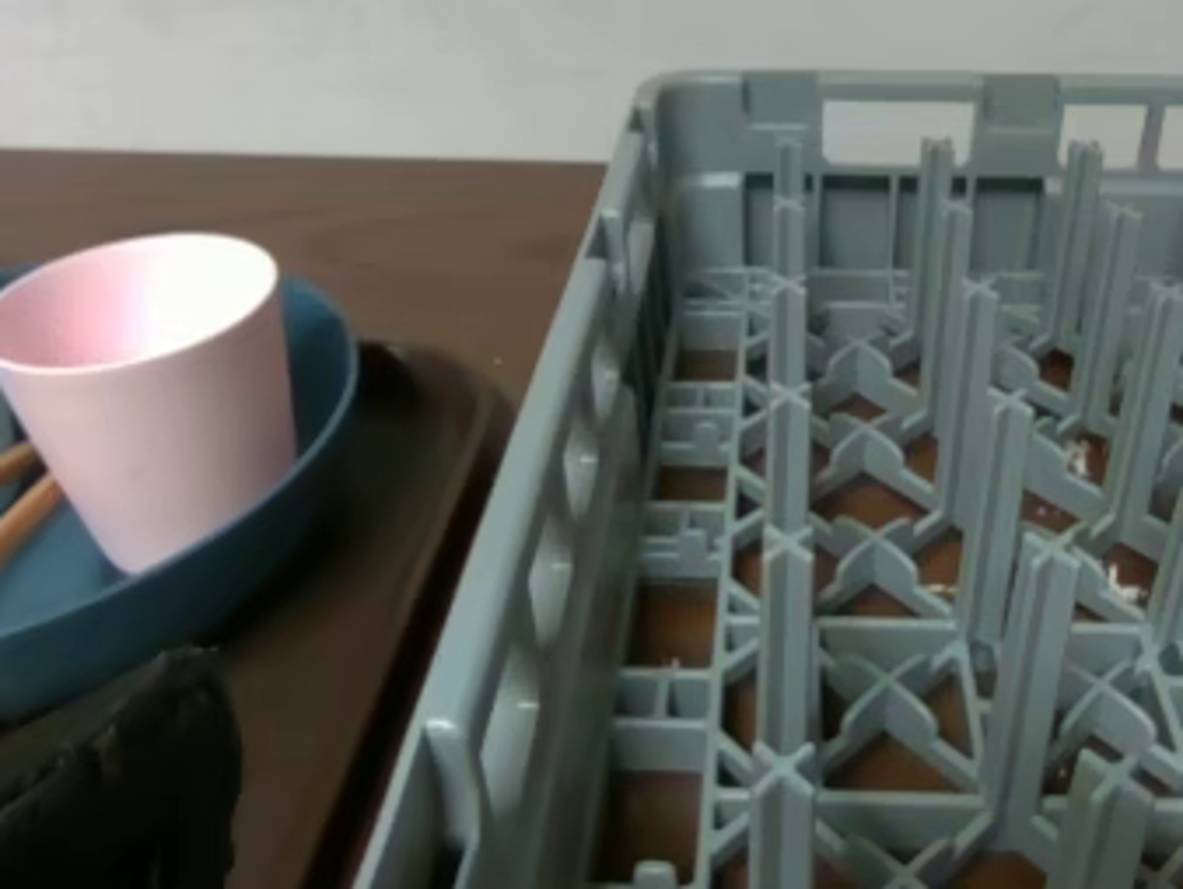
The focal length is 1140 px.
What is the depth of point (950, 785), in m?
0.274
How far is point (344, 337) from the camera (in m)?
0.356
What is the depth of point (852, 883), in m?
0.250
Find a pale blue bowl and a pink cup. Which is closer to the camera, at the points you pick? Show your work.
Pale blue bowl: pixel (61, 624), depth ~ 26.2 cm
Pink cup: pixel (155, 470), depth ~ 30.0 cm
Comparison: 26.2 < 30.0
Answer: pale blue bowl
